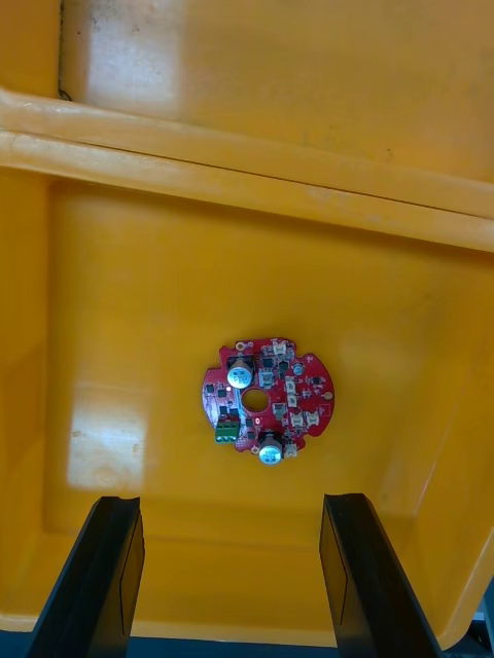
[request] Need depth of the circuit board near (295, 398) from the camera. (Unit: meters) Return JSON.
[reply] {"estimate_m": 0.28}
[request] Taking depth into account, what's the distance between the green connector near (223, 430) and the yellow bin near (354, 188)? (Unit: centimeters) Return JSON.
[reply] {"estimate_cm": 18}
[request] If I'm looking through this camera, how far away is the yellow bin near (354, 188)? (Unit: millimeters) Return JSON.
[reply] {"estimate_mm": 186}
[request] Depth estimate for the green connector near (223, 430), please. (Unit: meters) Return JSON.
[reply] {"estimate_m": 0.28}
